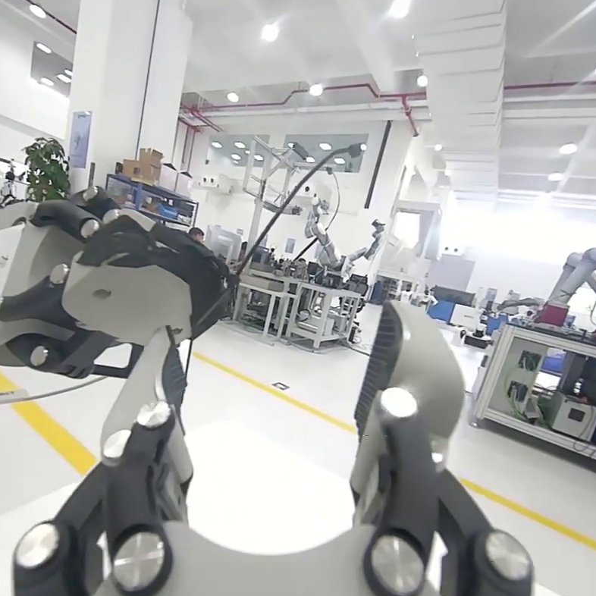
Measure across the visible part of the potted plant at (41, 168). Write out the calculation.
Physical size ≈ 55.2 cm
Edge pixels: (27, 170), (67, 167)
Size in the image = √((67 − 27)² + (170 − 167)²) = 40 px
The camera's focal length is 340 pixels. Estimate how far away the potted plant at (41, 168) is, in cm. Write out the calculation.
Distance from the camera = focal length × physical size / size in the image = 340 × 55.2 / 40 = 469.2 cm
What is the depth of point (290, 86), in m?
6.45
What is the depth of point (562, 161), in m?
5.86
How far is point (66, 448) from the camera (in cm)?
152.2
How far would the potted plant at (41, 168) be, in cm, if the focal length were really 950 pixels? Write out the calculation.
Distance from the camera = focal length × physical size / size in the image = 950 × 55.2 / 40 = 1311.0 cm
